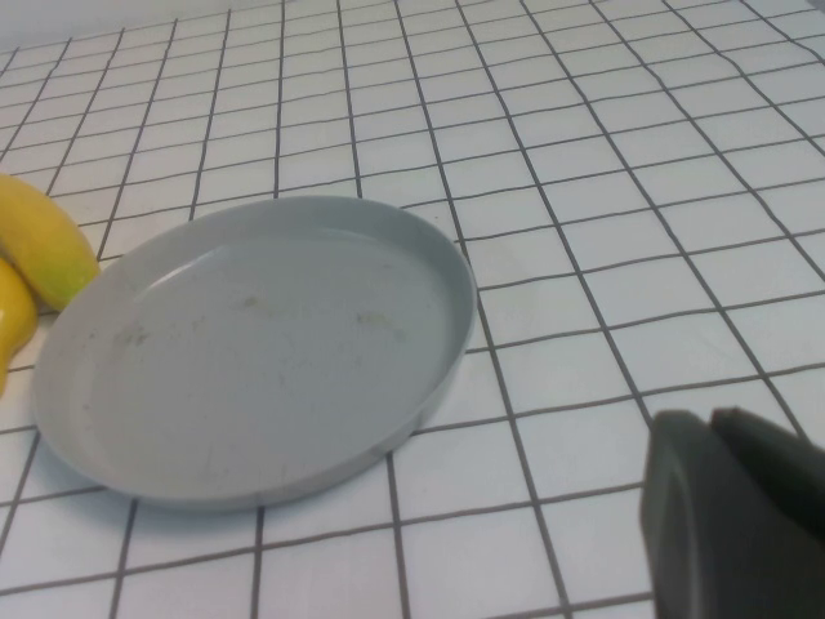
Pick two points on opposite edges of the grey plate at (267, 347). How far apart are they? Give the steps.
True span: about 18.5 cm
Opposite edges: (37, 415), (475, 296)
Span in the image = sqrt((475 - 37)^2 + (415 - 296)^2) = 454 px
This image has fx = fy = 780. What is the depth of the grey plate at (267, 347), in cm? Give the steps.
Depth = focal length * true span / span in the image = 780 * 18.5 / 454 = 31.8 cm
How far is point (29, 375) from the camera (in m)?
0.362
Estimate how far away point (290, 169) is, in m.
0.473
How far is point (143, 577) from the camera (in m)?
0.271
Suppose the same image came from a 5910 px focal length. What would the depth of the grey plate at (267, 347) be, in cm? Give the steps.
Depth = focal length * true span / span in the image = 5910 * 18.5 / 454 = 240.8 cm
